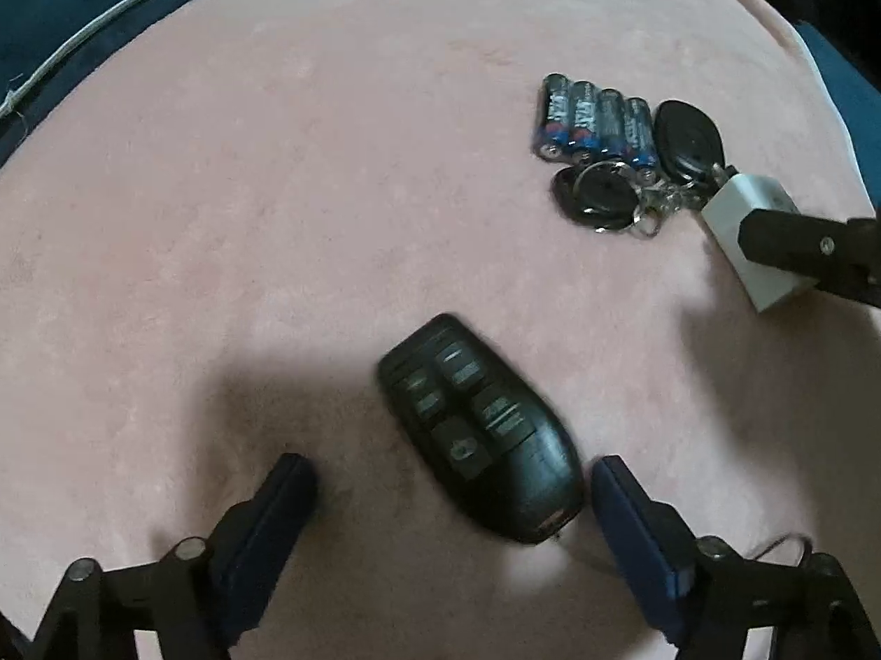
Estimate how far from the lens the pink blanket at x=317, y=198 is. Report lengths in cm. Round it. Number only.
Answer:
14
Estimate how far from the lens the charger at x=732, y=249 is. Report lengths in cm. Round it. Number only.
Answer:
13
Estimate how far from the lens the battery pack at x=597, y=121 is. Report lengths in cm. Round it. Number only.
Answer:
15
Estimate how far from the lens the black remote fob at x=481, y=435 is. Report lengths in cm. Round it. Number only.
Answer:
10
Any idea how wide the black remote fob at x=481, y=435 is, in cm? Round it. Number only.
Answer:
3
